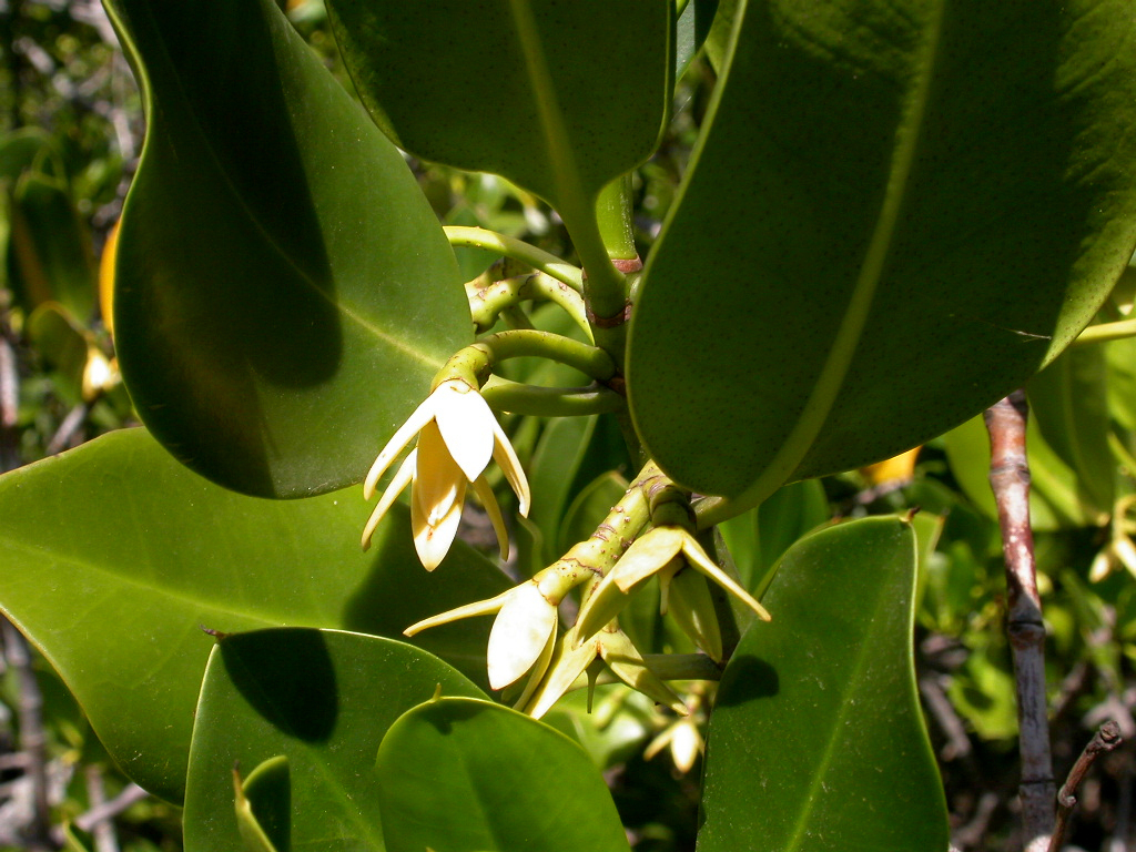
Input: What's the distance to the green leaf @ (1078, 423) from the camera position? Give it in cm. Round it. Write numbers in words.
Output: Twenty-five centimetres
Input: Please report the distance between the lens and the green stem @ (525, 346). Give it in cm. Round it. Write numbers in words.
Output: Seventeen centimetres
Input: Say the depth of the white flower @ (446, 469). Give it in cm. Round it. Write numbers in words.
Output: Sixteen centimetres
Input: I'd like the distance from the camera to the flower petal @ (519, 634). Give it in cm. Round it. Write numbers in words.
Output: Sixteen centimetres
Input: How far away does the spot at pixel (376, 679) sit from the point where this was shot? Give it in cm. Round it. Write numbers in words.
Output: Seventeen centimetres
